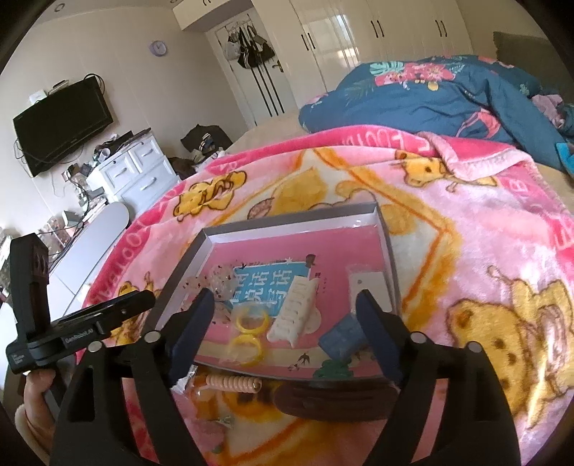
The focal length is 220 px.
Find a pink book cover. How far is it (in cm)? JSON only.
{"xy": [265, 283], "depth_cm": 28.5}
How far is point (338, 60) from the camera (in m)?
1.804
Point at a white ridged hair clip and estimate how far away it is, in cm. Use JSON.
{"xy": [297, 308], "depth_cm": 20.2}
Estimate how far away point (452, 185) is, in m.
0.288
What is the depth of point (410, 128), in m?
0.394
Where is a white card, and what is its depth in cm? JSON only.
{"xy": [365, 283], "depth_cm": 22.1}
